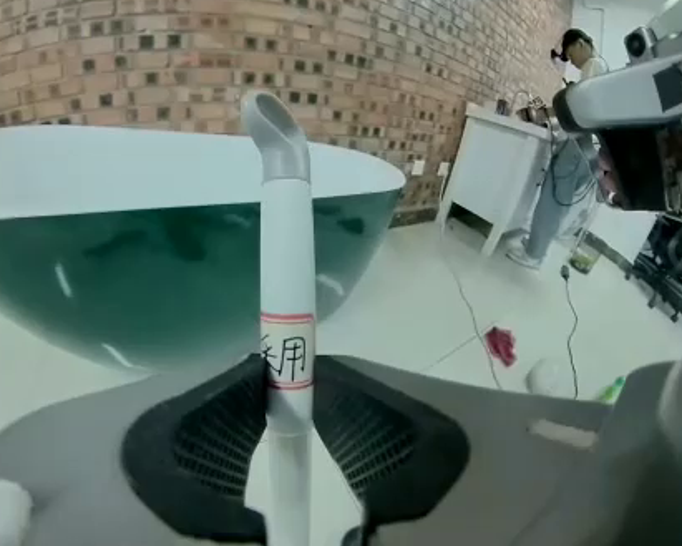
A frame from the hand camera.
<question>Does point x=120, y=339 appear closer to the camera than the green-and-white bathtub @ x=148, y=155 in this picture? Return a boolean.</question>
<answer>true</answer>
